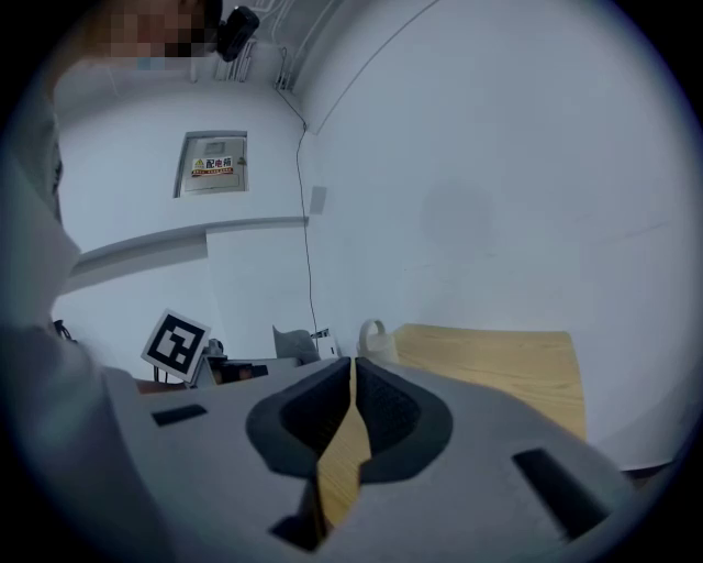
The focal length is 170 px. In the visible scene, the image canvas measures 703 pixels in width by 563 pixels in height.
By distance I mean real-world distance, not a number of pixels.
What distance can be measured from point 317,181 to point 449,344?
116.8 centimetres

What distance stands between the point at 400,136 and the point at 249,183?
92.6cm

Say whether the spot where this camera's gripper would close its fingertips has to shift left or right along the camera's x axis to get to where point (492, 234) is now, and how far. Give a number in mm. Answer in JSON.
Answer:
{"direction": "right", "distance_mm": 414}

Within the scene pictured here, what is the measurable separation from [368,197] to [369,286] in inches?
17.83

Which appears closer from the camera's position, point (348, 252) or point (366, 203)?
point (366, 203)

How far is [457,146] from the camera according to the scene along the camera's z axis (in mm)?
396

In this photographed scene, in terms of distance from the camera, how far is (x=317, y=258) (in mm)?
1155

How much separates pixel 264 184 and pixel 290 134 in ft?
1.831

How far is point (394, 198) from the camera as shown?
25.35 inches

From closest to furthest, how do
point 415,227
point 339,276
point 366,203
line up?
point 415,227, point 366,203, point 339,276

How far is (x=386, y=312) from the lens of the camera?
0.811 metres

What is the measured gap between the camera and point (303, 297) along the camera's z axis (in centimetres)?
107.0

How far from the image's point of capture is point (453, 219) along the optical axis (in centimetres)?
48.1

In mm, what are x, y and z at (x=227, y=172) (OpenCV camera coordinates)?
(-831, -697, 823)

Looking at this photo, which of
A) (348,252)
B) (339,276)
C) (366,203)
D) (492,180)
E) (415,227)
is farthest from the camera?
(339,276)

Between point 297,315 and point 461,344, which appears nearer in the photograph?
point 461,344

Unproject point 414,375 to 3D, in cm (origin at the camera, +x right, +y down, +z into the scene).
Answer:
(3.3, 5.3, 7.9)

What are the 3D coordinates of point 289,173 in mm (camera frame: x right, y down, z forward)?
(-463, -751, 1028)

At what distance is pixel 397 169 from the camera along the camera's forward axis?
0.600 meters

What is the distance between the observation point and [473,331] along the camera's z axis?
1.538ft

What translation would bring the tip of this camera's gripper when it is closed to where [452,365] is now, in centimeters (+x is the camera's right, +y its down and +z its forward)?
(25.4, 16.8, 24.6)

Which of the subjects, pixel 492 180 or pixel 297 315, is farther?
pixel 297 315

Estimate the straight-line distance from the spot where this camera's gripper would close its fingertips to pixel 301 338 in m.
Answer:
0.172

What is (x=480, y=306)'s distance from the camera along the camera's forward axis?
1.504 ft

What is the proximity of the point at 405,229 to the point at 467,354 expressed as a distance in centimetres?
49.2

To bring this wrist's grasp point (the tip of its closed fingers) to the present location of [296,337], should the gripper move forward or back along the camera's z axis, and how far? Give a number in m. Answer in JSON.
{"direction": "forward", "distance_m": 0.145}

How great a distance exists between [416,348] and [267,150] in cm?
149.5
